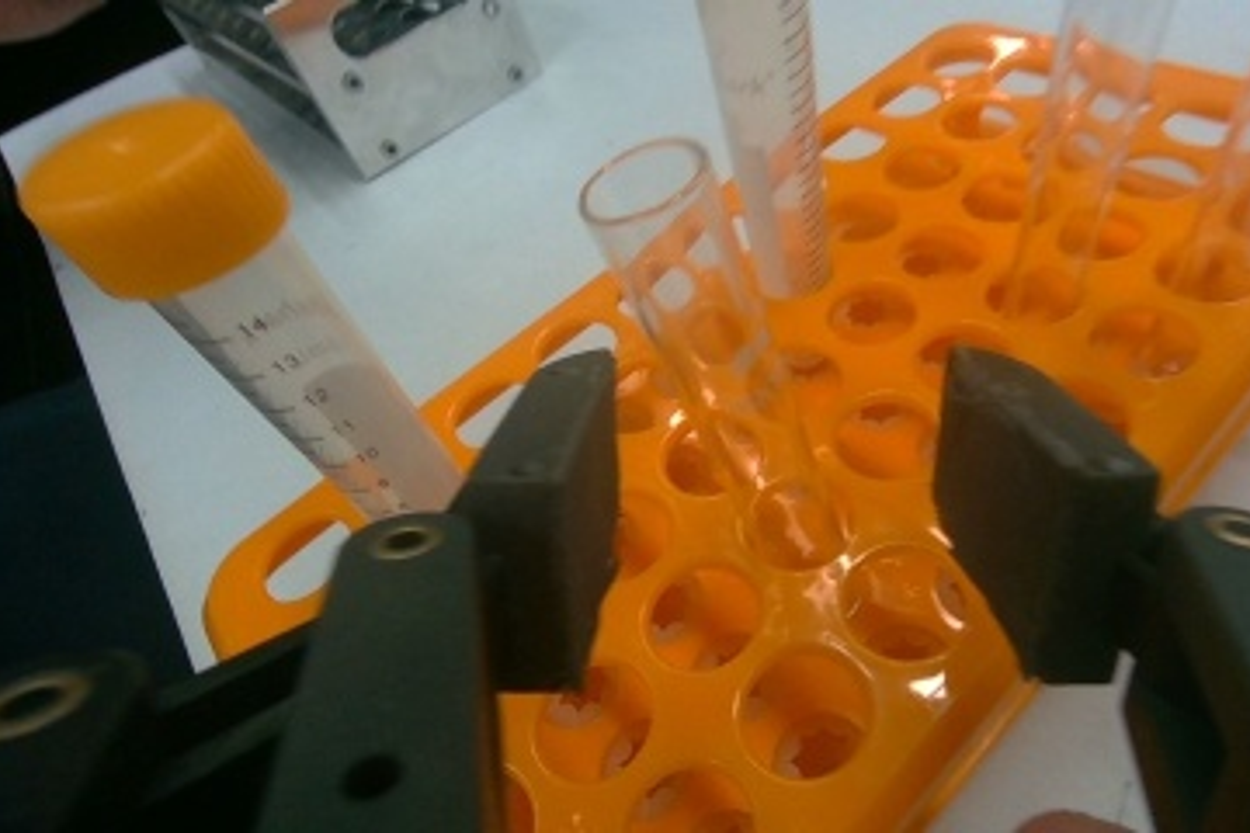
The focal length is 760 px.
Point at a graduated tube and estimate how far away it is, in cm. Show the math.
Location: (1071, 189)
Endpoints: (1032, 146), (1120, 166)
Size in pixels = √((1120 − 1032)² + (166 − 146)²) = 90 px
Actual size ≈ 1.4 cm
Depth = focal length × actual size ÷ size in pixels = 760 × 1.4 ÷ 90 = 11.8 cm
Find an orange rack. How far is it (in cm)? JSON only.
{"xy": [800, 695], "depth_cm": 11.7}
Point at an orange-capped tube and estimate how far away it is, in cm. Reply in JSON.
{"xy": [154, 196], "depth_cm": 7.1}
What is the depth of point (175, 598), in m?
0.208
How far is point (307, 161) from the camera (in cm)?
35.8
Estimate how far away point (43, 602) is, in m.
0.280
